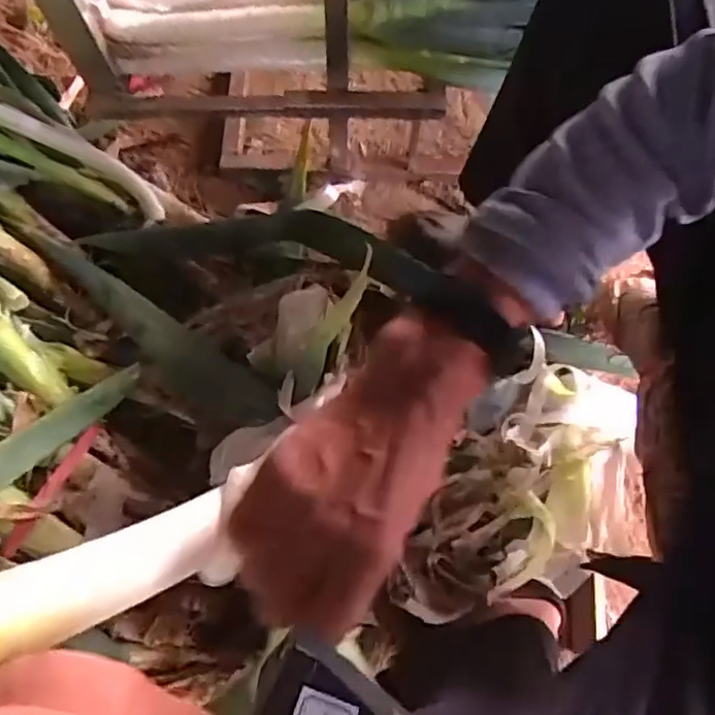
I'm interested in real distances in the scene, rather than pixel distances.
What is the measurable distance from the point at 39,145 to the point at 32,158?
0.71 inches

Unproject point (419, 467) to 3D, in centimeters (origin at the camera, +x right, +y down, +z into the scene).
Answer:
(3.4, 5.6, 34.5)

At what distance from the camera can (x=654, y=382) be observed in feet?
1.881

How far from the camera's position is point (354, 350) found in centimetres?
75.7

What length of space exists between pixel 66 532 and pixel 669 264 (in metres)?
0.582

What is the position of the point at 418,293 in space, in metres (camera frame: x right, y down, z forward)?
(0.077, -0.083, 0.781)

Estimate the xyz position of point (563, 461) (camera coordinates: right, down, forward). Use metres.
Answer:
(0.236, 0.114, 0.728)

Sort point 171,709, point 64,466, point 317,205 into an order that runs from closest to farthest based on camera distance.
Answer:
point 171,709
point 64,466
point 317,205

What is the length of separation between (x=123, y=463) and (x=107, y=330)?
0.520 feet

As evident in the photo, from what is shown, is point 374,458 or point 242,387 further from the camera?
point 242,387

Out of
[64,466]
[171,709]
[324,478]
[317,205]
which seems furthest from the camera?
[317,205]

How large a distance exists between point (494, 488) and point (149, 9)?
25.59 inches

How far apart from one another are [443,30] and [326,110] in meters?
0.163

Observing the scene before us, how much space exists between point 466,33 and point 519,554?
56.6 cm

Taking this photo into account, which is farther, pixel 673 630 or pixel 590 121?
pixel 673 630

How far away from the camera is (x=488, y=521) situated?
0.709 meters

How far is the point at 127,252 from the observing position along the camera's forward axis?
762mm

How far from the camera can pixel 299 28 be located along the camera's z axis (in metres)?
0.648

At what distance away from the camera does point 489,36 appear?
2.019 feet

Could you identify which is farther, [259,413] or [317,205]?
[317,205]

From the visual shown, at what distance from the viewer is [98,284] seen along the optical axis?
2.353 feet

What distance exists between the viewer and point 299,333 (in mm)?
698

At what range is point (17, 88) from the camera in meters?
0.768
